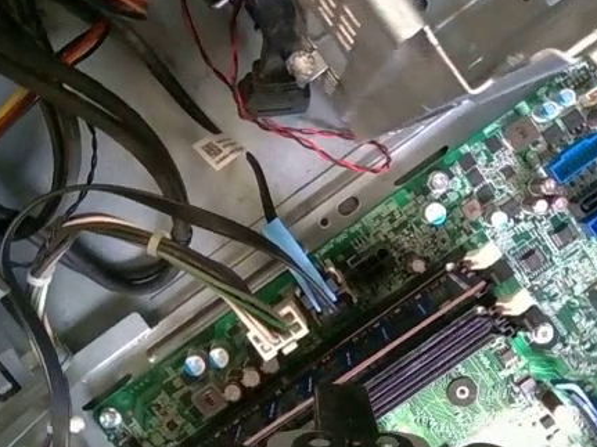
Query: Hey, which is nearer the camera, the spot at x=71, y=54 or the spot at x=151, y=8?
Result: The spot at x=71, y=54, I think.
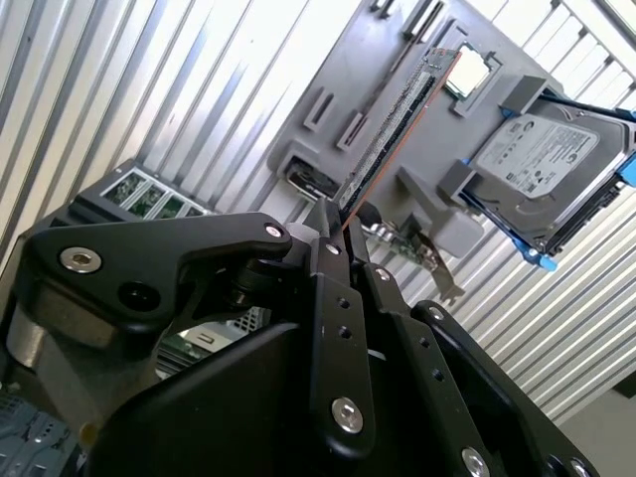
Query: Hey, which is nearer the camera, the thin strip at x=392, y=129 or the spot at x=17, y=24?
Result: The thin strip at x=392, y=129, I think.
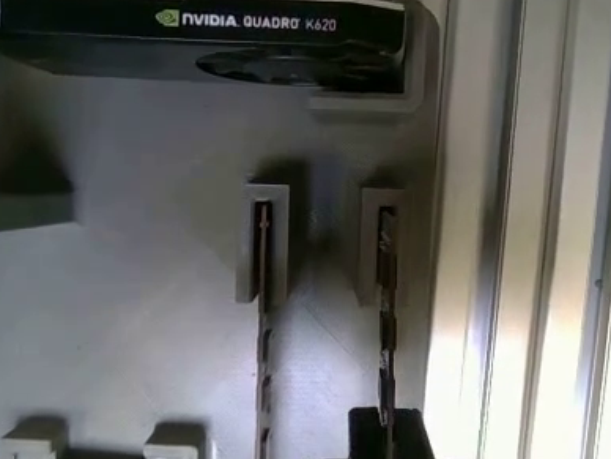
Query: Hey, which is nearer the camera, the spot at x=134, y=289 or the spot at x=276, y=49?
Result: The spot at x=276, y=49, I think.
